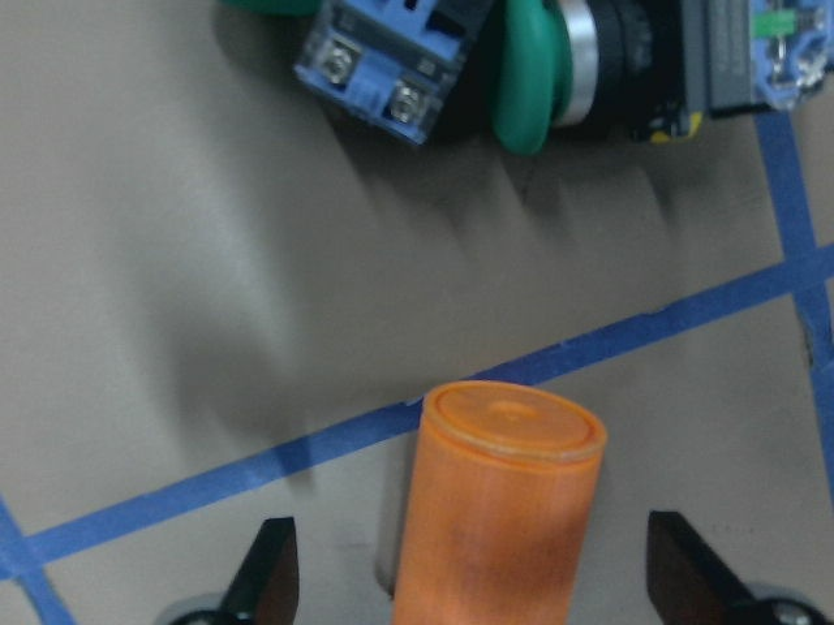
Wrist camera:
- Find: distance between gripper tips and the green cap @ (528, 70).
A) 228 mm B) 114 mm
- B
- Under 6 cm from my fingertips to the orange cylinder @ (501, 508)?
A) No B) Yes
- B
